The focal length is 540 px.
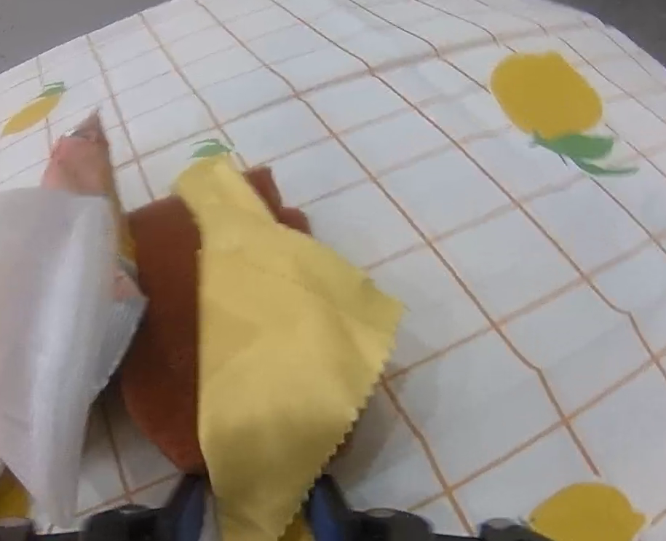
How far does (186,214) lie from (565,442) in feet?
0.506

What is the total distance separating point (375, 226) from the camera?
229 mm

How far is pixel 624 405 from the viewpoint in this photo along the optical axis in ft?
0.554

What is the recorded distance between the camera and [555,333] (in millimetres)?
190

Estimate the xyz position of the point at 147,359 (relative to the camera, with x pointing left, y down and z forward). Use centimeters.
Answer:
(5.6, 2.6, 15.7)

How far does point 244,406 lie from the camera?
0.141 metres

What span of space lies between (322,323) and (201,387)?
39 millimetres

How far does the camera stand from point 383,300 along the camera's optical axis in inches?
6.49

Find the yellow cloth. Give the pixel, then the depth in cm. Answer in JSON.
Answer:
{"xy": [282, 333], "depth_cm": 15.4}

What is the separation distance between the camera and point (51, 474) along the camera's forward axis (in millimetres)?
119

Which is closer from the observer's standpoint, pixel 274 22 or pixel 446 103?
pixel 446 103

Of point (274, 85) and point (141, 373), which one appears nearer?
point (141, 373)

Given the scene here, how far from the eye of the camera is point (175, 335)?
0.162 m

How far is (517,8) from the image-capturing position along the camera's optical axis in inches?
14.66

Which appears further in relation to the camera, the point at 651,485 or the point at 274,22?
the point at 274,22

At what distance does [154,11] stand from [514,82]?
0.301m

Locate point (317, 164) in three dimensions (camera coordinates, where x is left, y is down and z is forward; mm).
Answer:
(7, -51, 258)

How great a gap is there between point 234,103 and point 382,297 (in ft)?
0.603
